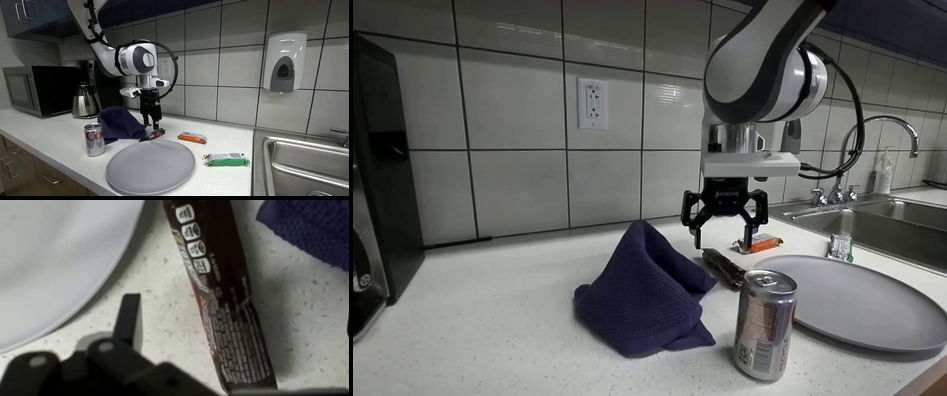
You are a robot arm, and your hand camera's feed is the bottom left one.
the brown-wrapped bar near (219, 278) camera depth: 18.0 centimetres.
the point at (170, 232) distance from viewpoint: 20.3 centimetres.
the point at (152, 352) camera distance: 23.4 centimetres.
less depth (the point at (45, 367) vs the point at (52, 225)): The point at (45, 367).
